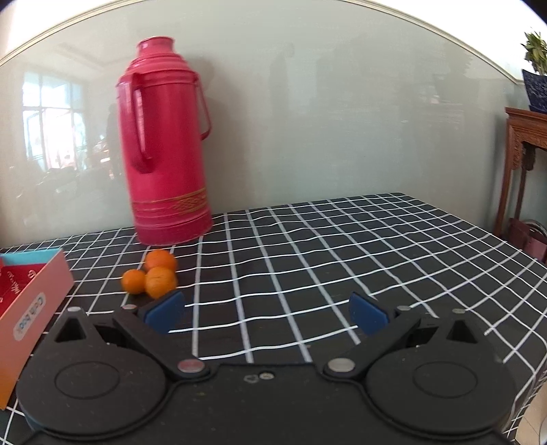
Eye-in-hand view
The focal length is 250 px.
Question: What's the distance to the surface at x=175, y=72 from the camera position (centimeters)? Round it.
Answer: 32 cm.

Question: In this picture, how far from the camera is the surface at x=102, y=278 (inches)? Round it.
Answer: 12 in.

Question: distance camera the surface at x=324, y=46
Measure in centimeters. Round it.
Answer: 47 cm.

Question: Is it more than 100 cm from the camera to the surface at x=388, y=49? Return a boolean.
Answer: False

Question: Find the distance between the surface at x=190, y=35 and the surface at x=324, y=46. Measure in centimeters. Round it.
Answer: 30 cm.

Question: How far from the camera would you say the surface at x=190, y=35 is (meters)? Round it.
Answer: 0.40 m.

